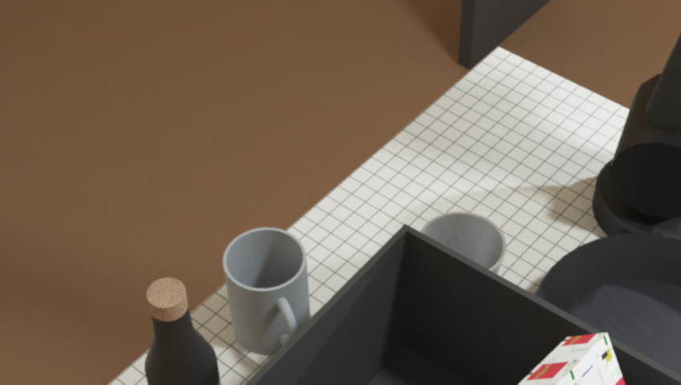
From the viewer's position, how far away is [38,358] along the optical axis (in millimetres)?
2185

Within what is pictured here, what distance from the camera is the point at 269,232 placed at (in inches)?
44.54

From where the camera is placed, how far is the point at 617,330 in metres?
1.156

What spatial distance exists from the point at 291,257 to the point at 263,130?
147.2cm

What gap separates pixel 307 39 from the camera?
281.4cm

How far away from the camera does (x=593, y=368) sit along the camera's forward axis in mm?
881

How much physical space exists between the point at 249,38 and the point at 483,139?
5.078 feet

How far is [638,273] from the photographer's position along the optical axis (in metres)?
1.198

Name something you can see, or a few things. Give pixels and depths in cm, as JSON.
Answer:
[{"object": "mug", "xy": [267, 307], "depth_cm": 109.5}]

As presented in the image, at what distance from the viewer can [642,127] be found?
45.39 inches

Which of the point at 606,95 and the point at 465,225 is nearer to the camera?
the point at 465,225

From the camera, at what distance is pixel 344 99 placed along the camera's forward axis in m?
2.665

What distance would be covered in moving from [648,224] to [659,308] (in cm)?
9.1

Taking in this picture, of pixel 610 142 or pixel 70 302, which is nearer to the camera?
pixel 610 142

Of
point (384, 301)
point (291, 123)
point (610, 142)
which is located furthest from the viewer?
point (291, 123)

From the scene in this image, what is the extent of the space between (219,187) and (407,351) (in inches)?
54.48

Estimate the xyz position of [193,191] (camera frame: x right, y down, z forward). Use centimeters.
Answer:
(-30.9, -0.3, 247.5)

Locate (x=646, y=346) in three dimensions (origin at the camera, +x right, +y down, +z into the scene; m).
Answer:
(0.297, 0.150, 1.142)
